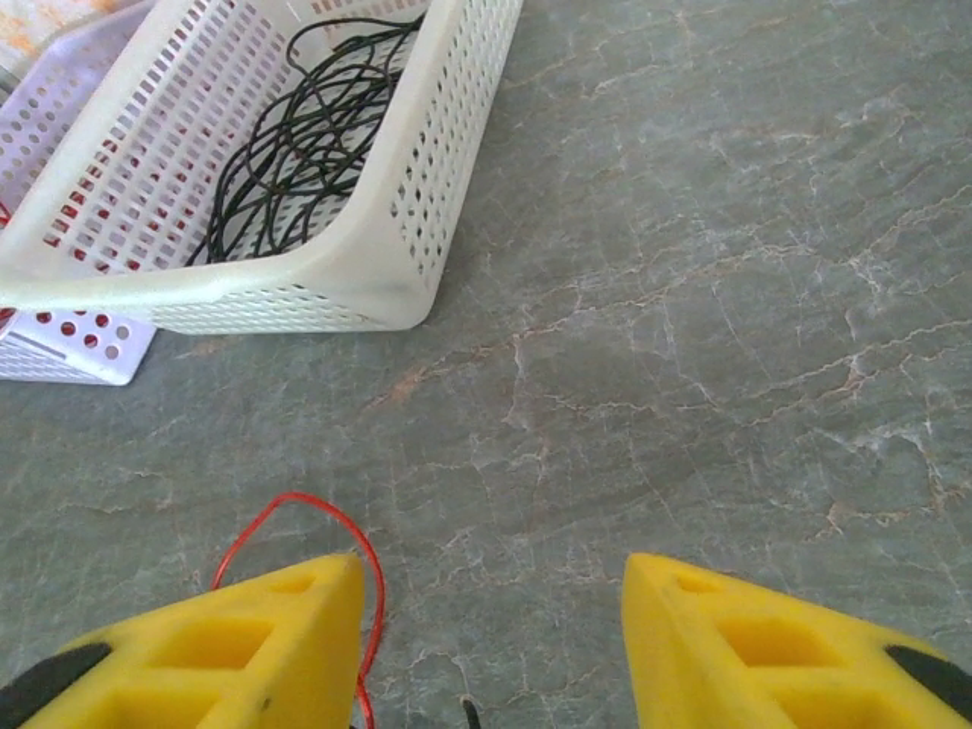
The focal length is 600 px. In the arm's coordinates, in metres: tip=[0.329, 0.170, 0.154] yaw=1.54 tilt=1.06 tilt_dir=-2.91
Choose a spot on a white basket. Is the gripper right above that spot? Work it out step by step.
White basket: at (184, 94)
Spot straight below the gripper: (663, 656)
Error right in the image ≈ -0.257 m
Error up in the image ≈ 0.349 m
Image right, in the arm's axes = (cos(yaw), sin(yaw)) = (cos(1.54), sin(1.54)) = (0.031, 1.000)
Image up, in the arm's axes = (-sin(yaw), cos(yaw)) = (-1.000, 0.031)
Move = error right × image right + error up × image up = -0.257 × (0.031, 1.000) + 0.349 × (-1.000, 0.031) = (-0.357, -0.246) m
Goal = tip + move = (0.329, 0.170) + (-0.357, -0.246) = (-0.028, -0.076) m
Length of the move = √((-0.357)² + (-0.246)²) = 0.434 m
Lined up (within 0.02 m)? 0.434 ≥ 0.02, so no
